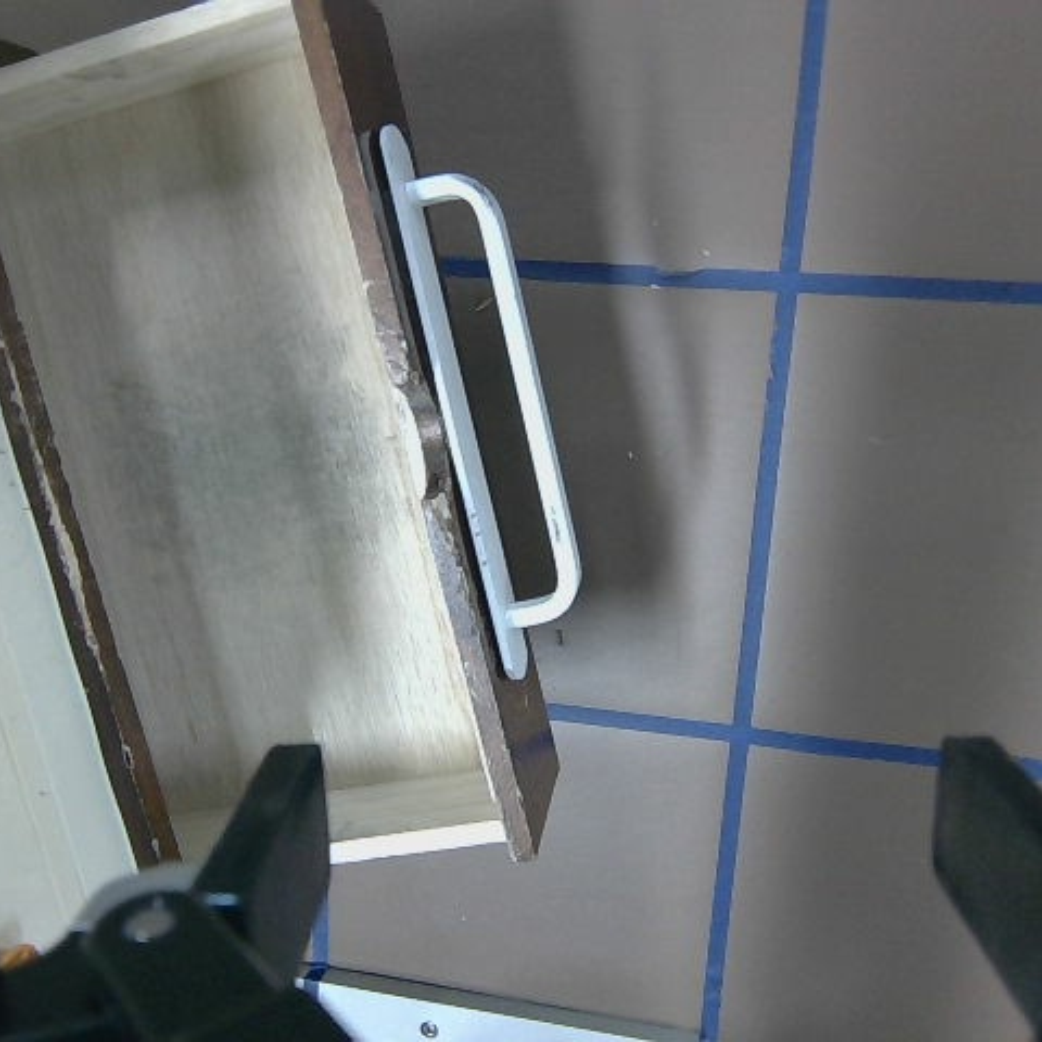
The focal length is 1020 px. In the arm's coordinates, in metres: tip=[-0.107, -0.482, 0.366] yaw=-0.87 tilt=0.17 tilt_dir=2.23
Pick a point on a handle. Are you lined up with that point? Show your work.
Handle: pixel (415, 194)
Going straight down, the gripper lands at: (721, 450)
Error right in the picture ≈ -0.100 m
Error up in the picture ≈ 0.111 m
Picture right, in the arm's axes = (cos(yaw), sin(yaw)) = (cos(-0.87), sin(-0.87)) = (0.645, -0.764)
Picture up, in the arm's axes = (-sin(yaw), cos(yaw)) = (0.764, 0.645)
Move = error right × picture right + error up × picture up = -0.100 × (0.645, -0.764) + 0.111 × (0.764, 0.645) = (0.020, 0.148) m
Target = tip + move = (-0.107, -0.482) + (0.020, 0.148) = (-0.087, -0.334) m
Length of the move = √(0.020² + 0.148²) = 0.149 m
Lined up (within 0.02 m)? 0.149 ≥ 0.02, so no
